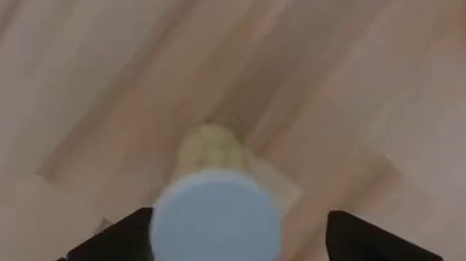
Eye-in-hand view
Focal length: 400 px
How far from the camera would you say the pale medicine bottle seen at (217, 231) is?
A. 21.3 centimetres
B. 10.8 centimetres
C. 15.2 centimetres
D. 7.7 centimetres
Answer: D
Tell me the horizontal and vertical moves to align the end effector with the pale medicine bottle seen at (217, 231).
Answer: 0.9 centimetres to the left; 1.7 centimetres up.
